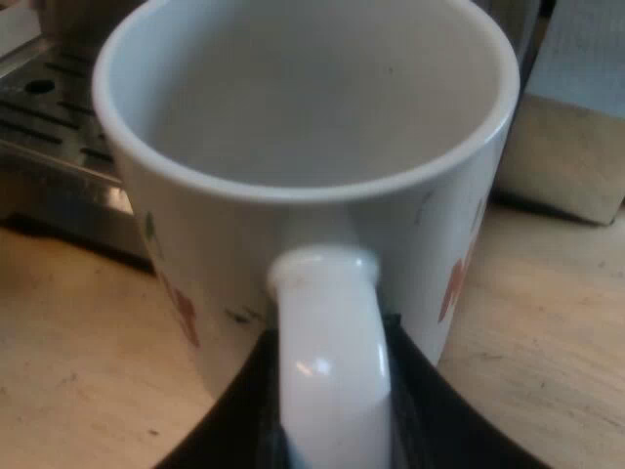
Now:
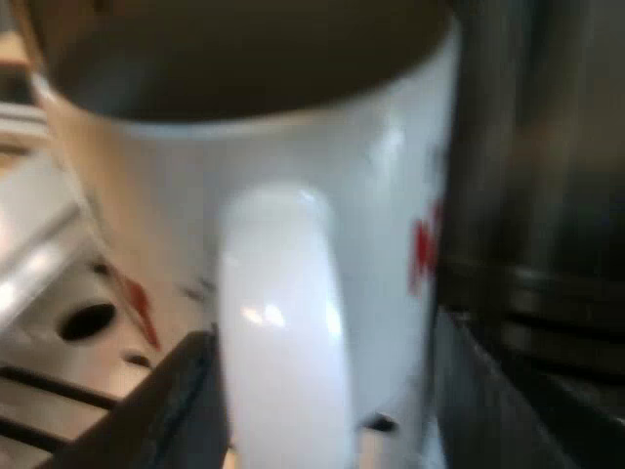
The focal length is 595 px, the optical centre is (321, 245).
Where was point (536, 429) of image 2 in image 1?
on the gripper
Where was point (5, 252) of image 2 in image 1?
out of view
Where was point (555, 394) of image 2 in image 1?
on the gripper
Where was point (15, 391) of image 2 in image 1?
out of view
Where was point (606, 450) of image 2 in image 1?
on the gripper
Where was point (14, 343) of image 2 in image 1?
out of view
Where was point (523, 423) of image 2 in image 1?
on the gripper
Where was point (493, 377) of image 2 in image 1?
on the gripper
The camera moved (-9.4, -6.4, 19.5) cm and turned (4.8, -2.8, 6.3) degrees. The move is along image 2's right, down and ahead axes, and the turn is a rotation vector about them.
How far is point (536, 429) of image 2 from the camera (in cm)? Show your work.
Same point in image 1: it moves with the camera, so can't triangulate
Depth by eye: about 7.9 cm
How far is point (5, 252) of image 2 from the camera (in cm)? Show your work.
Same point in image 1: out of view, so can't triangulate
Depth by eye: about 23.8 cm
